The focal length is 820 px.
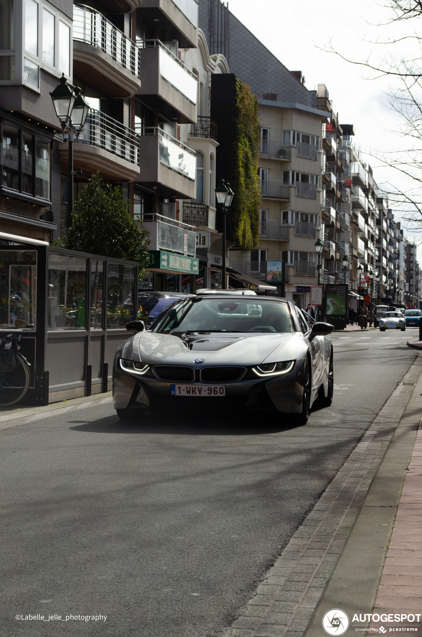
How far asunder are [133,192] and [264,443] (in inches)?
968

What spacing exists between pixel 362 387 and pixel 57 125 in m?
13.4

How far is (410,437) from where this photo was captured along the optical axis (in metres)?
7.58

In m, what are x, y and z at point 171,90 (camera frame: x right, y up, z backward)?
(-1.60, 9.34, -33.44)

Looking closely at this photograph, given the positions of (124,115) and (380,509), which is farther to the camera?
(124,115)

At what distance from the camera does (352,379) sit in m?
14.9

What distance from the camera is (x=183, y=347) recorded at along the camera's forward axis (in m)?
8.39

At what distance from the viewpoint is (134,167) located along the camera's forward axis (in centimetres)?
2861

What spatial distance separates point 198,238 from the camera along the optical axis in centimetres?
4016

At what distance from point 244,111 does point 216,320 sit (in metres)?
39.9

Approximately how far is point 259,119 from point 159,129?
34124mm

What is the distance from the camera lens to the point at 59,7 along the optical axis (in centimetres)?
2306

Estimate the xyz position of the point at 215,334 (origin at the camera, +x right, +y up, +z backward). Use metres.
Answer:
(0.05, -0.18, -8.87)

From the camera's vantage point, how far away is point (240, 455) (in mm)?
6742

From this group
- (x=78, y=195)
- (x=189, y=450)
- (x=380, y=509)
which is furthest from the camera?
(x=78, y=195)

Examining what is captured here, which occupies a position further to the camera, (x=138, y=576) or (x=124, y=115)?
(x=124, y=115)

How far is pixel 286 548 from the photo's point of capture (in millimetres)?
4148

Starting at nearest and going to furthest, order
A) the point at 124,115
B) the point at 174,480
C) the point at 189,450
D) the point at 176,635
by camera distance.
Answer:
the point at 176,635 → the point at 174,480 → the point at 189,450 → the point at 124,115

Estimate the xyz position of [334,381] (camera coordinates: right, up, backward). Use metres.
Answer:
(2.18, -1.12, -14.44)

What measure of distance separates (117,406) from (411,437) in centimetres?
298

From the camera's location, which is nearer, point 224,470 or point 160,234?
point 224,470

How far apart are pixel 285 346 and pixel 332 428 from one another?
38.9 inches

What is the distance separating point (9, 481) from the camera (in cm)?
570
